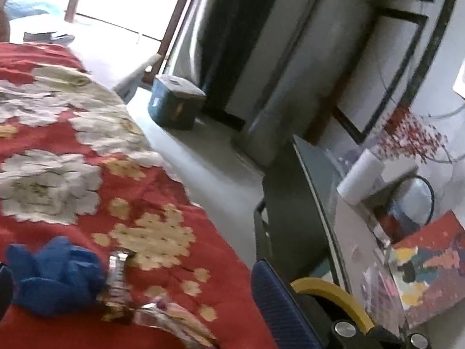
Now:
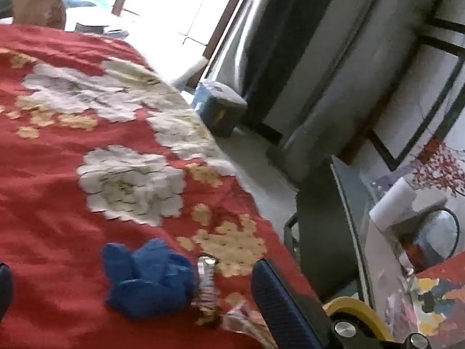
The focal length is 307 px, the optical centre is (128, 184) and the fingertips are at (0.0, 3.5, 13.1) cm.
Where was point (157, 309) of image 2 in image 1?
[61, 306]
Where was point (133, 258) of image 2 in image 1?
[34, 258]
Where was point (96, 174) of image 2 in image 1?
[10, 180]
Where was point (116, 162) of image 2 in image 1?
[33, 166]
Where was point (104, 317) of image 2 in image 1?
[11, 316]
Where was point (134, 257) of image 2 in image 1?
[36, 256]
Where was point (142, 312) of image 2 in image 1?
[46, 309]
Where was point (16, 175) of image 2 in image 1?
out of view
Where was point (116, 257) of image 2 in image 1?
[17, 258]
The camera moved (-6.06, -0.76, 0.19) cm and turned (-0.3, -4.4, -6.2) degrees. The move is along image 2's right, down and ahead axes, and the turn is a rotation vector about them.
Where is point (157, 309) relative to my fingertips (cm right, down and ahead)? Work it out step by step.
In image 1: (61, 306)
Lens distortion: too large to triangulate
Estimated depth ~ 19.9 cm
Right of the camera ~ 2.0 cm
Down from the camera ~ 8.6 cm
Offset = (right, down, depth) - fingertips = (2.0, 8.6, 19.9) - (0.0, 3.5, 13.1) = (2.0, 5.1, 6.8) cm
Between the fingers? no
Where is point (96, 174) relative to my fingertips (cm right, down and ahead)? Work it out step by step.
In image 1: (10, 180)
Lens distortion: too large to triangulate
Estimated depth ~ 28.4 cm
Right of the camera = (x - centre x) * depth / focal length = (96 - 128) * 28.4 / 307 = -3.0 cm
Down from the camera = (y - centre y) * depth / focal length = (174 - 184) * 28.4 / 307 = -0.9 cm
Offset = (right, down, depth) - fingertips = (-3.0, -0.9, 28.4) - (0.0, 3.5, 13.1) = (-3.0, -4.4, 15.3) cm
Between the fingers? no
